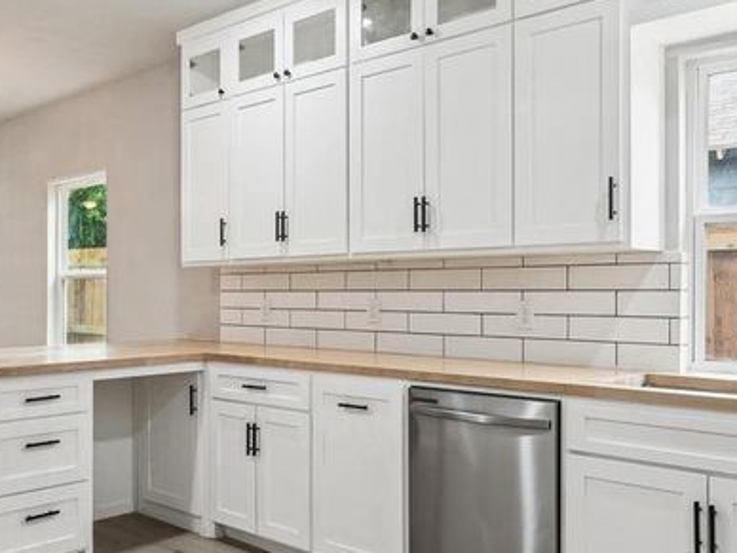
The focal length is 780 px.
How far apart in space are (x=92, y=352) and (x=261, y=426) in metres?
0.90

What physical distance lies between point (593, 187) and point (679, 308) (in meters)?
0.57

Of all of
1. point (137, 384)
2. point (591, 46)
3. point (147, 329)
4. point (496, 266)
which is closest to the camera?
point (591, 46)

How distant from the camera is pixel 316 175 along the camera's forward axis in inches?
144

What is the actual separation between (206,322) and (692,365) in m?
2.71

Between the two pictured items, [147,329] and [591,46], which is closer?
[591,46]

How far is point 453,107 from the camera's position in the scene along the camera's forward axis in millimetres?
3179

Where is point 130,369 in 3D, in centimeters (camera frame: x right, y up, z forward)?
(-107, -42, 340)

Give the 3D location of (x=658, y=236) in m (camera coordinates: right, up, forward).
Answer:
(1.04, 0.14, 2.98)

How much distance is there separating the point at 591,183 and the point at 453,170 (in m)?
0.57

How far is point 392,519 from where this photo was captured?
300cm

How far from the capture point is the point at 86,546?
3.29m

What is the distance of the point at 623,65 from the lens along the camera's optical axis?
2.78 meters

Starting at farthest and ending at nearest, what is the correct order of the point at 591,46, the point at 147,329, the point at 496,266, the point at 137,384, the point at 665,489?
1. the point at 147,329
2. the point at 137,384
3. the point at 496,266
4. the point at 591,46
5. the point at 665,489

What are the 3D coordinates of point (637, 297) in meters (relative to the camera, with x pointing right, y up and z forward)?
(1.00, -0.08, 3.06)

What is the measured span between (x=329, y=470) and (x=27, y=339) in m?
3.76

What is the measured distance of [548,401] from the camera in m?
2.64

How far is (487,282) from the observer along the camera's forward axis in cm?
346

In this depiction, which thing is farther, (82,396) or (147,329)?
(147,329)

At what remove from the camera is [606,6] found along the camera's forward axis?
2806mm

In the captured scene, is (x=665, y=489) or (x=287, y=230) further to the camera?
(x=287, y=230)

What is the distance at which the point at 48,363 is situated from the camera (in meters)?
3.08

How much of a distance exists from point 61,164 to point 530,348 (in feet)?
13.0
